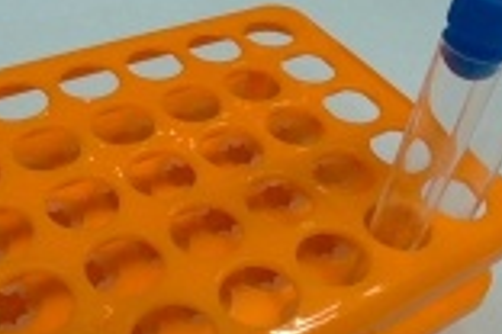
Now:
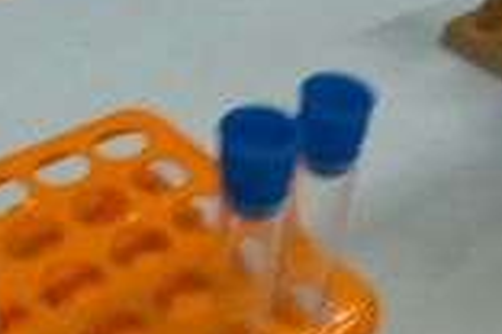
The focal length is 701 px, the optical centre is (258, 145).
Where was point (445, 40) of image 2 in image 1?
out of view
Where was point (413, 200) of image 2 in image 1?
out of view
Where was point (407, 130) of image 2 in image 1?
out of view
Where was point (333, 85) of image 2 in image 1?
out of view
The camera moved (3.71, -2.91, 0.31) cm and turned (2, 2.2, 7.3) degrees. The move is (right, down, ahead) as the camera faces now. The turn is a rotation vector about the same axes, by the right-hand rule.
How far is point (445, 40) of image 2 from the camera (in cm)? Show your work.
In image 1: out of view, so can't triangulate
Depth by eye ≈ 39.6 cm
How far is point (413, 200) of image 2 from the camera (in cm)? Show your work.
In image 1: out of view, so can't triangulate
Depth by eye ≈ 29.8 cm
